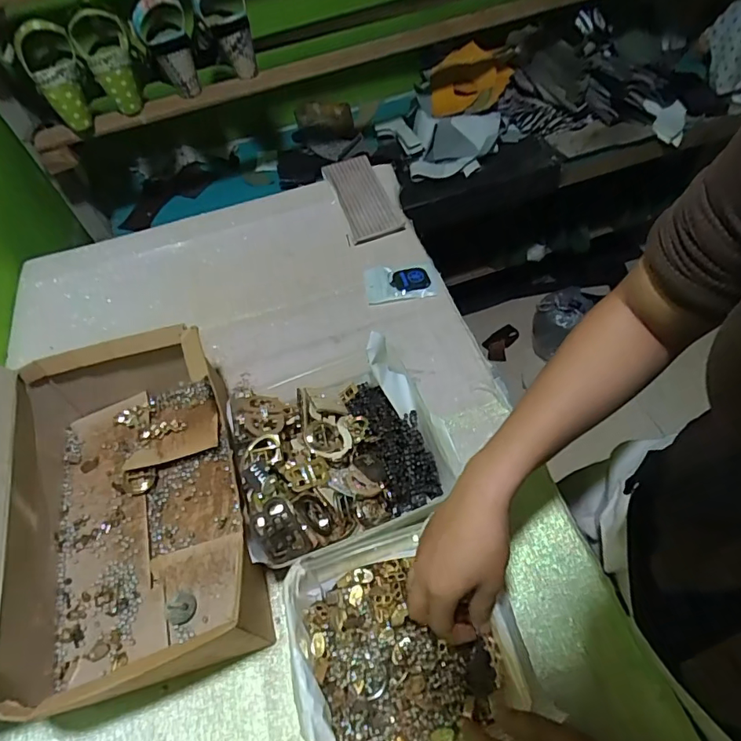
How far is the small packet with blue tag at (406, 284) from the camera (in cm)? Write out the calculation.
Edge pixels: (365, 288), (439, 277)
True size ≈ 10.5 cm
Apparent size = √((439 - 365)² + (288 - 277)²) = 75 px
Focal length ≈ 500 px
Depth = focal length × true size / apparent size = 500 × 10.5 / 75 = 70.0 cm
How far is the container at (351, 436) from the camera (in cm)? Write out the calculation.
Edge pixels: (242, 495), (429, 419)
True size ≈ 21.4 cm
Apparent size = √((429 - 242)² + (495 - 419)²) = 202 px
Depth = focal length × true size / apparent size = 500 × 21.4 / 202 = 53.0 cm
